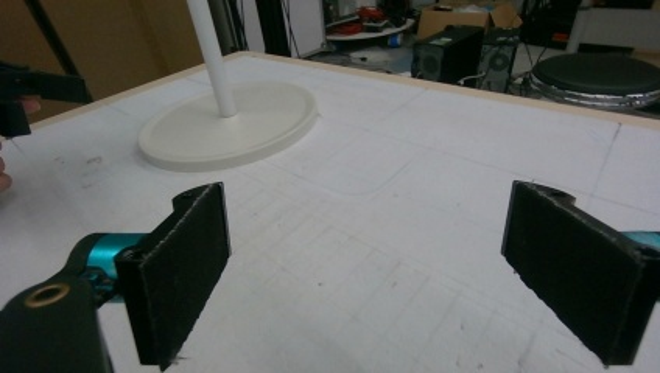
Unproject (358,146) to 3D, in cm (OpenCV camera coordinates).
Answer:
(2.9, -3.9, 33.5)

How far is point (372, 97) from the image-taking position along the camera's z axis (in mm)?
431

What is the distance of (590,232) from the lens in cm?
6.6

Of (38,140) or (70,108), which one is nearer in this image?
(38,140)

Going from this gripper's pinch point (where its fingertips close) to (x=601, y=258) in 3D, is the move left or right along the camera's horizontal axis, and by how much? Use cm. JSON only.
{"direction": "right", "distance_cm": 4.3}

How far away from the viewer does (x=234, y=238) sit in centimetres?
24.9

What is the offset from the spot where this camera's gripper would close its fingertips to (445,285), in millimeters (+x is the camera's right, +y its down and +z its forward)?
(59, 52, 85)

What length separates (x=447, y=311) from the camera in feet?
0.60

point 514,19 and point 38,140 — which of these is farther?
point 514,19

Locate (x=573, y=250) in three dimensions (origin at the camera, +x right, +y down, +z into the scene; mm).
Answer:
(51, 14, 70)

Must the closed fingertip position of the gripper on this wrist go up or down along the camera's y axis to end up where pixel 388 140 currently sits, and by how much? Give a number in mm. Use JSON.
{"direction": "up", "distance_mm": 52}

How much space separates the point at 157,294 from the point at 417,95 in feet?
1.33

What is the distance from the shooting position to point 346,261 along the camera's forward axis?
0.22 m

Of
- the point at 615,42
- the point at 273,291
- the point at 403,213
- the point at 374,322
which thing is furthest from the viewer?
the point at 615,42

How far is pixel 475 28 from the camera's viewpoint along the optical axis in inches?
67.59

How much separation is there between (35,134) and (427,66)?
157.6 centimetres

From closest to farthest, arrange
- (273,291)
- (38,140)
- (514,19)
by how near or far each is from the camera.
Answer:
(273,291), (38,140), (514,19)

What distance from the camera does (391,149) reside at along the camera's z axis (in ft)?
1.06

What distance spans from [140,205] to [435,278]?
250mm

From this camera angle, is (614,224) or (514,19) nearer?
(614,224)

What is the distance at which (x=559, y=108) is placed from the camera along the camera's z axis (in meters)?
0.35

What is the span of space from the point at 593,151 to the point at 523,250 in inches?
10.73

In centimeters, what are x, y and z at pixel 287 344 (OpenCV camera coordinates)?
(-2.3, 8.4, 17.9)

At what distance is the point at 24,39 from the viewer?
144.9cm

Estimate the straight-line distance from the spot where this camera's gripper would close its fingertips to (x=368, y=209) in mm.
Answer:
149

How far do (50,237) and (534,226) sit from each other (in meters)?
0.34

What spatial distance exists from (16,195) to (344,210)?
33.0cm
